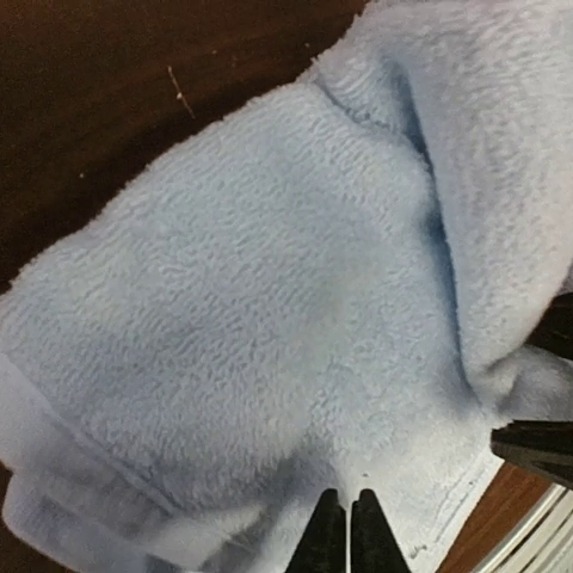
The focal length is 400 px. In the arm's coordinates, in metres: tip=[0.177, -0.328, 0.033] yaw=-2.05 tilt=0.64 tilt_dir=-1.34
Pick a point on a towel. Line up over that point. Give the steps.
Towel: at (295, 315)
Where the gripper would land: (323, 484)
Error right in the picture ≈ -0.009 m
Error up in the picture ≈ 0.050 m
Picture right, in the arm's axes = (cos(yaw), sin(yaw)) = (cos(-2.05), sin(-2.05)) = (-0.461, -0.887)
Picture up, in the arm's axes = (-sin(yaw), cos(yaw)) = (0.887, -0.461)
Move = error right · picture right + error up · picture up = -0.009 · (-0.461, -0.887) + 0.050 · (0.887, -0.461) = (0.048, -0.015) m
Goal = tip + move = (0.177, -0.328) + (0.048, -0.015) = (0.225, -0.343) m
Length of the move = √(0.048² + (-0.015)²) = 0.050 m
Lined up already (within 0.02 m)? 0.050 ≥ 0.02, so no
